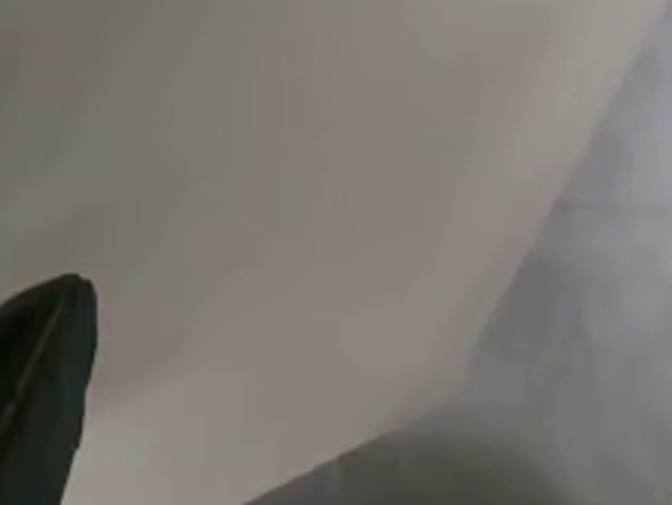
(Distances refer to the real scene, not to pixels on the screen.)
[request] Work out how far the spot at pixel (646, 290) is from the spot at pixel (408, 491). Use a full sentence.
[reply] Going straight from the spot at pixel (646, 290) to the spot at pixel (408, 491) covers 0.217 meters.
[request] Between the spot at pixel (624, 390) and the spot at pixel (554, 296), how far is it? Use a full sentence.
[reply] The distance of the spot at pixel (554, 296) from the spot at pixel (624, 390) is about 0.078 meters.
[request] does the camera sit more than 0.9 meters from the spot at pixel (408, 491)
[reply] No.
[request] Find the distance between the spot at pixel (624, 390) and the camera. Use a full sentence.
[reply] The depth of the spot at pixel (624, 390) is 0.642 meters.
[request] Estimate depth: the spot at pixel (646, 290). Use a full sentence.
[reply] The range from the camera to the spot at pixel (646, 290) is 0.643 meters.
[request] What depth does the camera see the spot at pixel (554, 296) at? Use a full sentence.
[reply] The z-distance from the camera to the spot at pixel (554, 296) is 0.662 meters.
